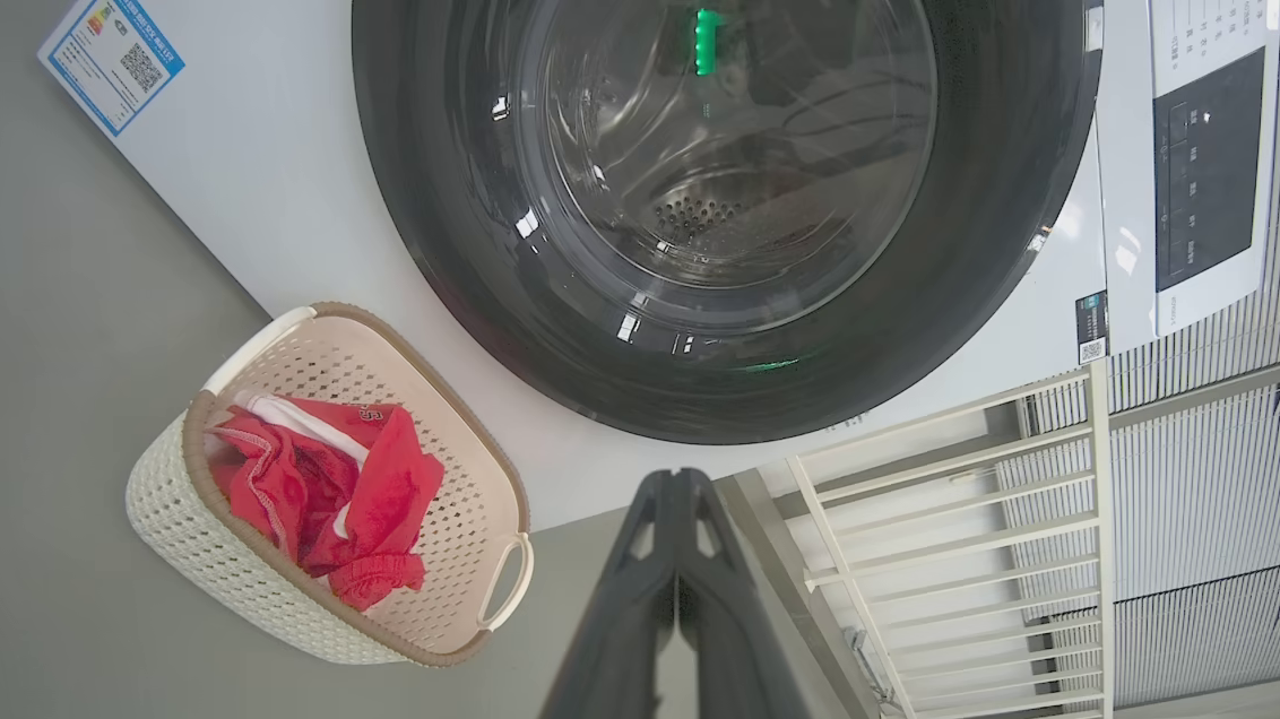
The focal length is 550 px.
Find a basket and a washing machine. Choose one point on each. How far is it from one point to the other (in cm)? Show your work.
Basket: pixel (329, 354), depth: about 48.9 cm
Washing machine: pixel (736, 227), depth: about 45.9 cm
Gap in the image plane: about 37.8 cm
Depth gap = 48.9 - 45.9 = 3.0 cm
Total distance = sqrt(gap in the image plane^2 + depth gap^2) = sqrt(37.8^2 + 3.0^2) = 37.9 cm
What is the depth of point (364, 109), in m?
0.36
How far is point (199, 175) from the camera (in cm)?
43.2
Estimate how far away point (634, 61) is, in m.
0.40
